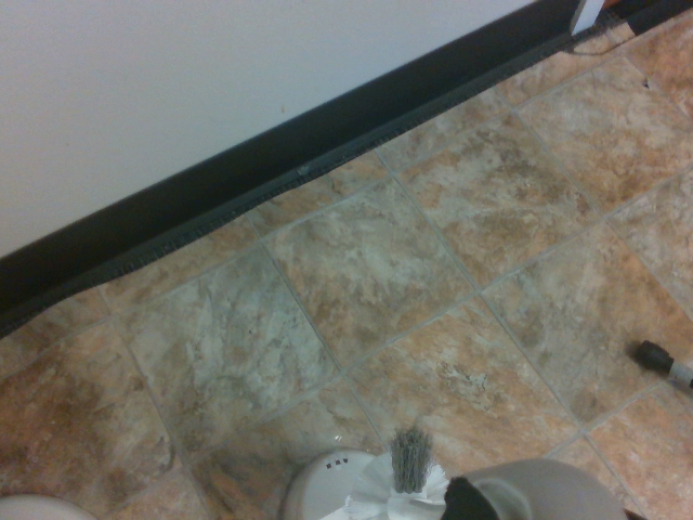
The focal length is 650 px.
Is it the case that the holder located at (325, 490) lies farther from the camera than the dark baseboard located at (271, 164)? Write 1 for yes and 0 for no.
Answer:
0
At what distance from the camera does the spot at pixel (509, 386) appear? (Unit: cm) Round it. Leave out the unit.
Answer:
74
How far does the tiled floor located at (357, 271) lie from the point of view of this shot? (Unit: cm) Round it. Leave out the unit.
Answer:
80
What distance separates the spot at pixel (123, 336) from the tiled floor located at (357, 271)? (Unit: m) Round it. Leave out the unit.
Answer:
0.28
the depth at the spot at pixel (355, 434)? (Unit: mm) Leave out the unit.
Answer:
711
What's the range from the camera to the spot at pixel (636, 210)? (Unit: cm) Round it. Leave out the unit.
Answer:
85
